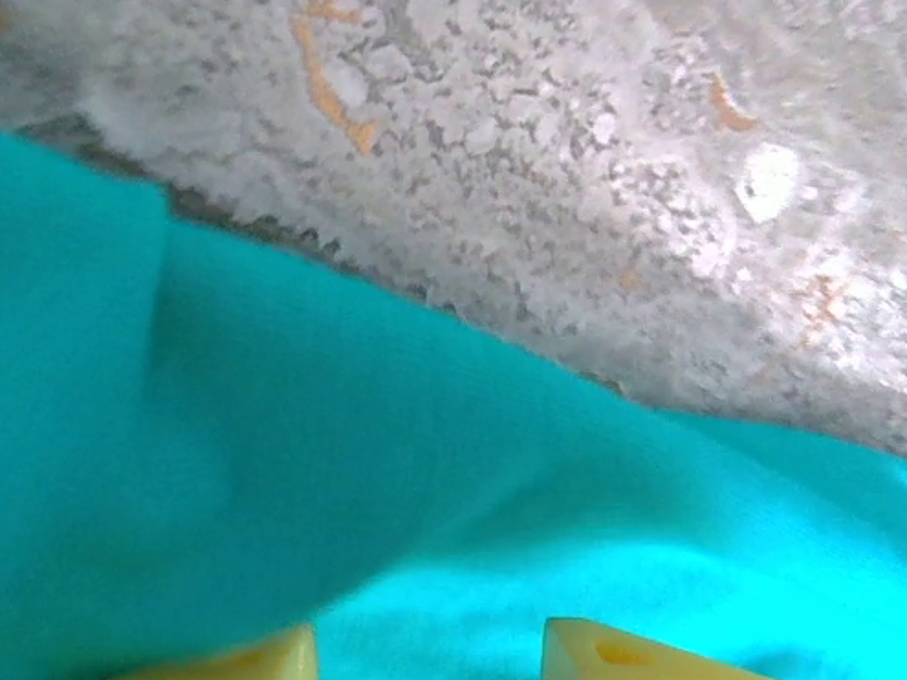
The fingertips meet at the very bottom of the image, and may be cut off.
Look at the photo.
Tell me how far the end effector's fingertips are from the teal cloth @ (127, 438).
It's 4.8 cm.
